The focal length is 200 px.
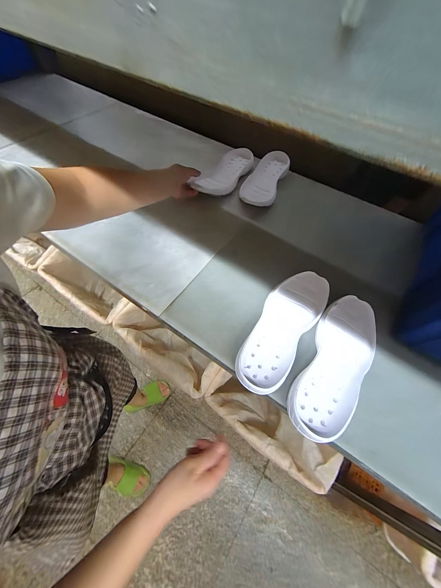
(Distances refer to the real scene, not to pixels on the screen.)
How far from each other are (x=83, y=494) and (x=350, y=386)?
57.7 cm

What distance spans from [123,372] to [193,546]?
0.903 m

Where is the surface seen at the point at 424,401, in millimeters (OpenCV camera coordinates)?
(354, 187, 352)

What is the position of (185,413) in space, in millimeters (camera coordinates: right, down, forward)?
(-195, 671, 1134)

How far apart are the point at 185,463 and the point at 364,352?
35.4 cm

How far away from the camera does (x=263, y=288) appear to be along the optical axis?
1.446ft

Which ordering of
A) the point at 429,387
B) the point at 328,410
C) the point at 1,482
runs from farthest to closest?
the point at 429,387 > the point at 328,410 > the point at 1,482

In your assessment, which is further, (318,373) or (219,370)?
(219,370)

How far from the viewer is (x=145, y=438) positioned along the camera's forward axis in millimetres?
1070

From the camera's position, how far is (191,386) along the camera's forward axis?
737 mm

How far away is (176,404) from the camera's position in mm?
1152

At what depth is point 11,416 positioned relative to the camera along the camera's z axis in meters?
0.175

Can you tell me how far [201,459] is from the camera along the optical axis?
29.9 cm

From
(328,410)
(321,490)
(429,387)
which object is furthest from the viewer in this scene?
(321,490)

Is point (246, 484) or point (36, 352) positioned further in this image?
point (246, 484)

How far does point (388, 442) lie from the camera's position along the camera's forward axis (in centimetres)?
31.9

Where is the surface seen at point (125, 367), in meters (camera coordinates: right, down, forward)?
(-0.334, 0.259, 0.716)

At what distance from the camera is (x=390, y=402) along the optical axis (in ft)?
1.143

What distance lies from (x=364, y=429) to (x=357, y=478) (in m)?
0.918

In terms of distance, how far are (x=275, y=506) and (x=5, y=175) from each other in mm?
1469

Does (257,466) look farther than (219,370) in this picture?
Yes

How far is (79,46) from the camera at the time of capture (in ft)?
0.241

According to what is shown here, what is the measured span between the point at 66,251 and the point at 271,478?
133.6 centimetres
